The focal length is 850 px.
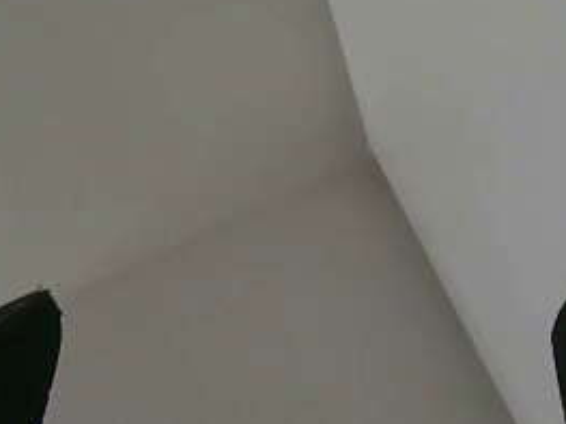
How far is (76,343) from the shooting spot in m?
1.096

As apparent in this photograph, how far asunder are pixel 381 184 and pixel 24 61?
50.3cm

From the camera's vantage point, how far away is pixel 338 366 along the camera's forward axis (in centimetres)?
100.1

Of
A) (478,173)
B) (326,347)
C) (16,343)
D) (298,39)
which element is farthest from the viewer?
(326,347)

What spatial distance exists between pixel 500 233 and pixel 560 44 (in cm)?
24.0

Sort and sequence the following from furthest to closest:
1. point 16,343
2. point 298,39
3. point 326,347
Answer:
point 326,347, point 298,39, point 16,343

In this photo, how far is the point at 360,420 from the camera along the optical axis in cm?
96.4

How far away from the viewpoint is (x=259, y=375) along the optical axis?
102.0 centimetres

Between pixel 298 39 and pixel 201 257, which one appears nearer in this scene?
pixel 298 39

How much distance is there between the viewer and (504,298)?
0.575 meters

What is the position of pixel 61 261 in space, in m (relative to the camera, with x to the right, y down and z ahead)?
(-0.264, 0.059, 1.031)

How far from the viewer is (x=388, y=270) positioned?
104.5 centimetres

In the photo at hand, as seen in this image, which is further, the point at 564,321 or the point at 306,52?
the point at 306,52

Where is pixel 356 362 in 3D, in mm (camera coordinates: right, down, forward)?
(88, 178, 998)

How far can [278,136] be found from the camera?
1.004m

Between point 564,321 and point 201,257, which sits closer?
point 564,321

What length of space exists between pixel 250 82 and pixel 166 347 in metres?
0.361

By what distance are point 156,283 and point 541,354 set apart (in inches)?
25.97

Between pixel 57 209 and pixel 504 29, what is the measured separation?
72.3cm

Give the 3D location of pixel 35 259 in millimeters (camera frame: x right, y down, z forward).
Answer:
(-288, 55, 1007)

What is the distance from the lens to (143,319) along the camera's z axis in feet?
3.582

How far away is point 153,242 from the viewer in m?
1.076

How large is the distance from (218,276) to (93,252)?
0.524ft
